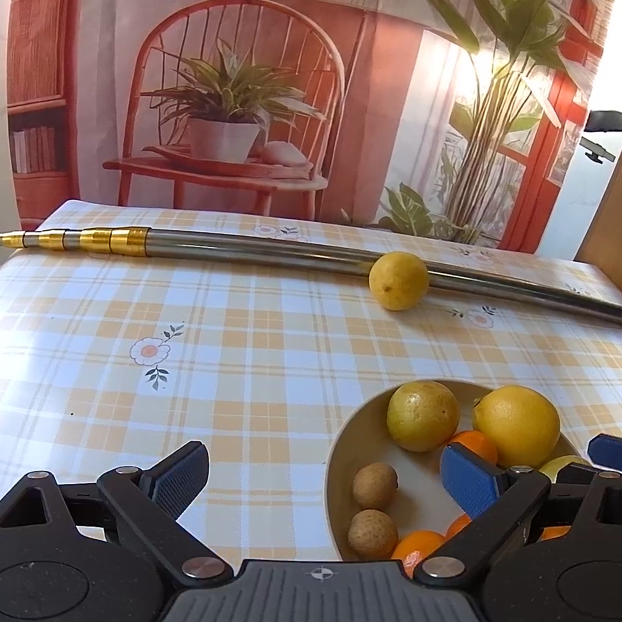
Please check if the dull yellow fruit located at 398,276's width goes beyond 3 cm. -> yes
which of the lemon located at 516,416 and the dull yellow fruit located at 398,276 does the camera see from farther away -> the dull yellow fruit
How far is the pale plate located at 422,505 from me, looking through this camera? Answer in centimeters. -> 23.2 cm
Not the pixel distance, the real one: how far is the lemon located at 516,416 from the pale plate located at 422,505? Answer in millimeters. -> 82 mm
